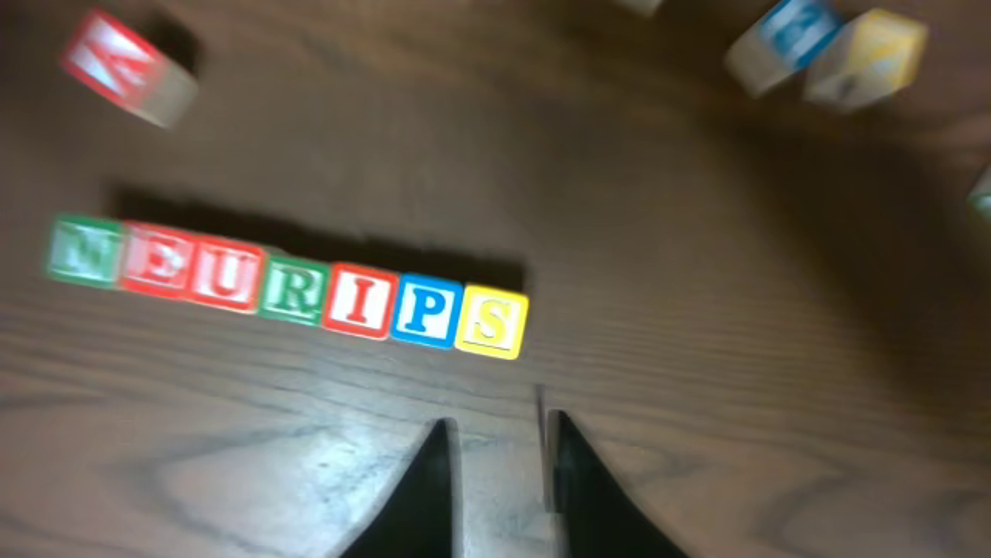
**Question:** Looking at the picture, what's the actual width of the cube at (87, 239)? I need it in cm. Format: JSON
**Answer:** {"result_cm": 2.9}

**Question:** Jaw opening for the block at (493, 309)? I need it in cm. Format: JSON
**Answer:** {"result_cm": 2.9}

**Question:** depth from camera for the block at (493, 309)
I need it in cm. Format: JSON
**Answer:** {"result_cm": 22.7}

